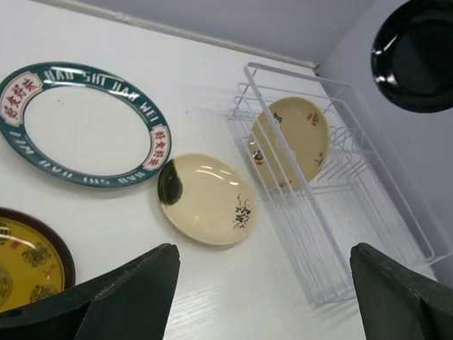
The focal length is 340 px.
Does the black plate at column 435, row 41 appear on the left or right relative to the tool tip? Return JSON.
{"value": "right"}
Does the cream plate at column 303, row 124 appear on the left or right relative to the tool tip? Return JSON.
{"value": "right"}
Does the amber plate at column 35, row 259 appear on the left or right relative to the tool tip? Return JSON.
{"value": "left"}
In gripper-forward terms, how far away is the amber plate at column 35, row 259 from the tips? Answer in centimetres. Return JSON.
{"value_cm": 9.2}
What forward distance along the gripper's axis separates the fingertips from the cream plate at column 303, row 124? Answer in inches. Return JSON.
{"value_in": 14.3}
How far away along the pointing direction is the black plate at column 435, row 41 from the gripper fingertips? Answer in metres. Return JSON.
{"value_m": 0.366}
